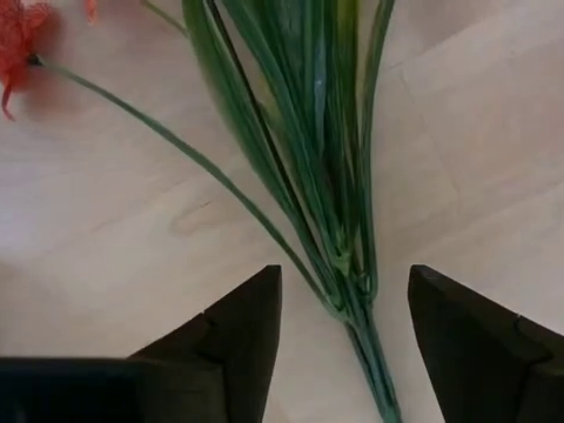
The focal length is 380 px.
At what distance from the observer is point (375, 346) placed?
0.432 feet

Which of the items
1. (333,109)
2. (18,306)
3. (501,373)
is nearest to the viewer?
(501,373)

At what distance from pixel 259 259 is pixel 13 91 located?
0.100 metres

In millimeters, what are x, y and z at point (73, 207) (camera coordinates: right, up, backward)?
(-72, 1, -134)

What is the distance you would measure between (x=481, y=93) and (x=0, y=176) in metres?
0.163

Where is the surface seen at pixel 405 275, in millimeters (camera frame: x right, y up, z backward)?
(43, -22, -128)

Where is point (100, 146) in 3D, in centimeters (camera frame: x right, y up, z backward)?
(-6.1, 2.2, -13.0)

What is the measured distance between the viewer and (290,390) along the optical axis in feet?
0.454

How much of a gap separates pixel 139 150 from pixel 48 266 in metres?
0.054

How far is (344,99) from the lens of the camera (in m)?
0.119

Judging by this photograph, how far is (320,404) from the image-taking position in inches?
5.44

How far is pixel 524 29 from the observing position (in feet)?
0.372

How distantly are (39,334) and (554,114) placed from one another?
19.4cm

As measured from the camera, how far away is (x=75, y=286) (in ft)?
0.456

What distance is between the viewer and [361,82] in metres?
0.121

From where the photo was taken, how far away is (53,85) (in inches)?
5.07

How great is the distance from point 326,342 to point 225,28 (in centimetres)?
11.0

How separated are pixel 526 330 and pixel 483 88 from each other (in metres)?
0.083

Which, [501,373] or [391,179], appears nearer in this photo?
[501,373]

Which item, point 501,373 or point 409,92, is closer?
point 501,373

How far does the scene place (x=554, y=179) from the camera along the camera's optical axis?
119 millimetres

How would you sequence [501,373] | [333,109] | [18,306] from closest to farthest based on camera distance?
[501,373], [333,109], [18,306]

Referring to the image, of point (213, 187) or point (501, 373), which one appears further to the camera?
point (213, 187)
